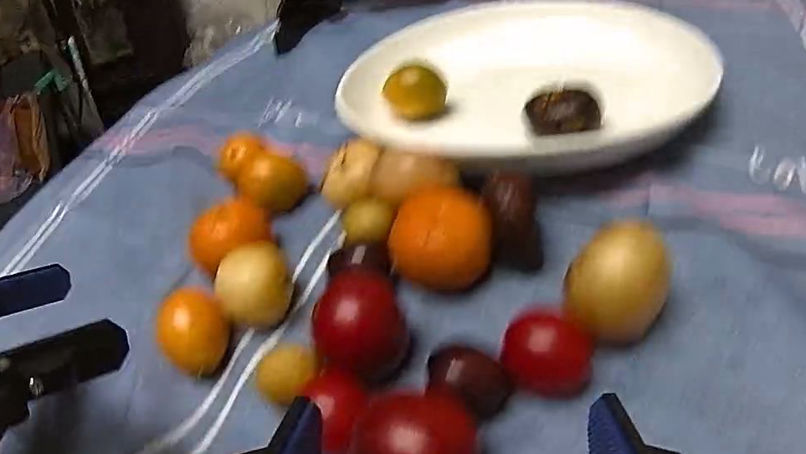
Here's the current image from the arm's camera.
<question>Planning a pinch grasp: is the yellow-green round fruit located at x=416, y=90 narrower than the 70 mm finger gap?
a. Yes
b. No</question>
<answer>a. Yes</answer>
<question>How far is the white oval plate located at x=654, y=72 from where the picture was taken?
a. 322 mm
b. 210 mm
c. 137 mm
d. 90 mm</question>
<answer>a. 322 mm</answer>
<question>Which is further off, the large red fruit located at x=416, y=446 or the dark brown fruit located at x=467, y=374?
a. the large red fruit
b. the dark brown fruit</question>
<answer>b. the dark brown fruit</answer>
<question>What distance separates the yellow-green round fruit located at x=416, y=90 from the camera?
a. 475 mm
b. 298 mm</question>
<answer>b. 298 mm</answer>
